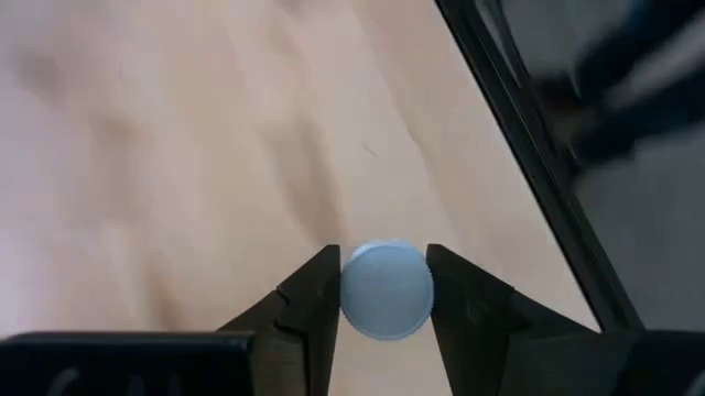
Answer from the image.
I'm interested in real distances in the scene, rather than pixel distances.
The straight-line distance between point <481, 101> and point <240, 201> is 6 inches.
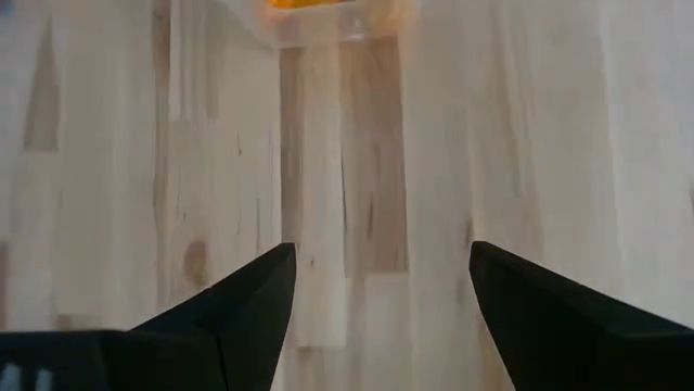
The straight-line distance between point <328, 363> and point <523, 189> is 7 inches.
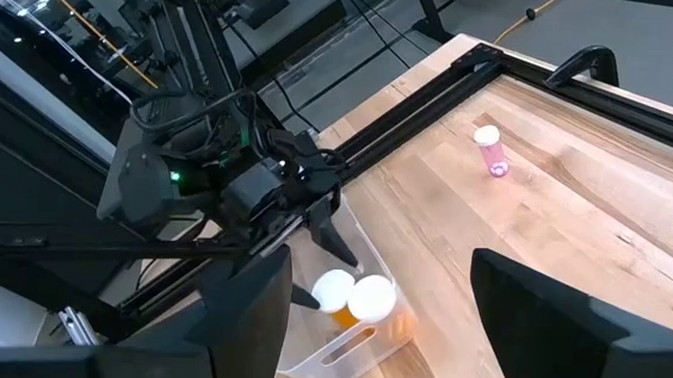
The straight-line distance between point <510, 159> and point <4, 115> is 125 inches.
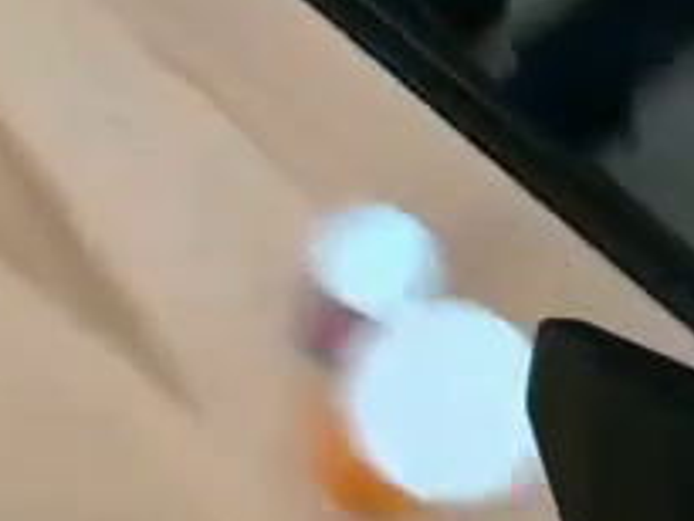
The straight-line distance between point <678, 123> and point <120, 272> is 43 inches.
